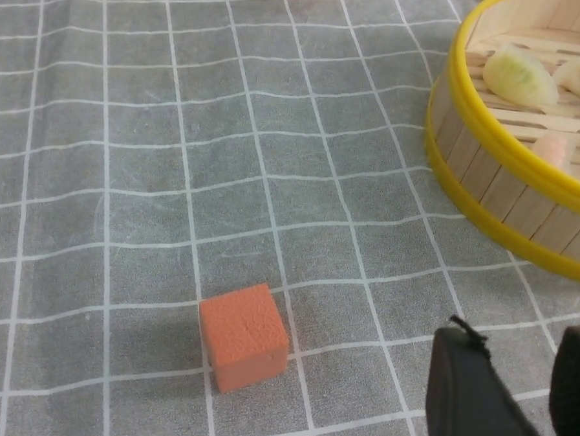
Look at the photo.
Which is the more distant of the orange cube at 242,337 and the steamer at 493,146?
The steamer
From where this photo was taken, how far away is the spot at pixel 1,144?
0.372 meters
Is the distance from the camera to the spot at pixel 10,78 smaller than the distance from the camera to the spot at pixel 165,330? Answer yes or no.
No
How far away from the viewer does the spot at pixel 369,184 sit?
0.381 meters
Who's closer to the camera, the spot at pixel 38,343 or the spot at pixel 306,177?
The spot at pixel 38,343
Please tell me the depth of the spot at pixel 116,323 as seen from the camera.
0.304 meters
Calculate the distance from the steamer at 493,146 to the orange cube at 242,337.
0.177 meters
